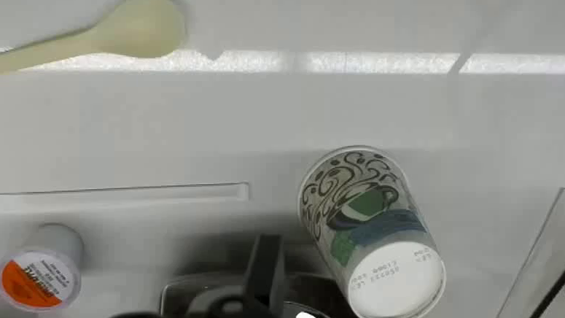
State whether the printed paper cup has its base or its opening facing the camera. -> base facing the camera
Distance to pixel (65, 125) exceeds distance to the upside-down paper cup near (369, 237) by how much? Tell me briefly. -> Around 5.5 cm, I think.
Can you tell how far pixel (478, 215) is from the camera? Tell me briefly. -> 42.1 cm or so.
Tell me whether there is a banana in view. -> No, there is no banana in view.
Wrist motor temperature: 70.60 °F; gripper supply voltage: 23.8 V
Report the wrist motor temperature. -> The wrist motor temperature is 70.60 °F.
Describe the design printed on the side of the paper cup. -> It shows dark swirls rising from a picture of a green cup.
